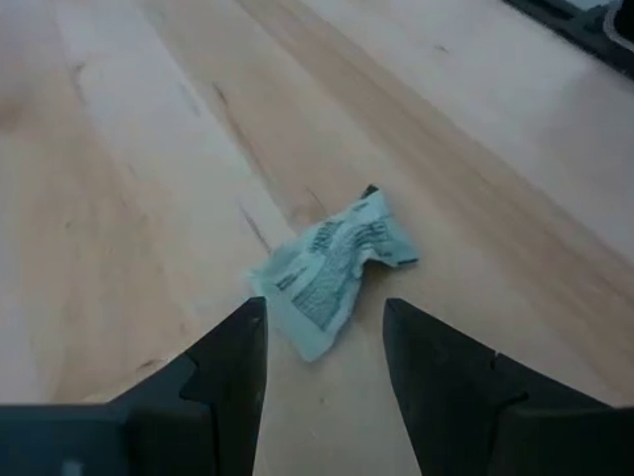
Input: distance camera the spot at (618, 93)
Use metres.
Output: 0.167 metres
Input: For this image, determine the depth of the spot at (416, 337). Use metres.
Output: 0.085 metres
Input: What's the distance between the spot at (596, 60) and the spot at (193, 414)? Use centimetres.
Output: 20.1 centimetres
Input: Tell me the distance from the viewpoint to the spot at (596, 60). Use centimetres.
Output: 17.7 centimetres
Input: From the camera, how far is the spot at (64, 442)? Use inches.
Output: 1.3 inches
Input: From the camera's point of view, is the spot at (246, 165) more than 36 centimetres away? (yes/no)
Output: no
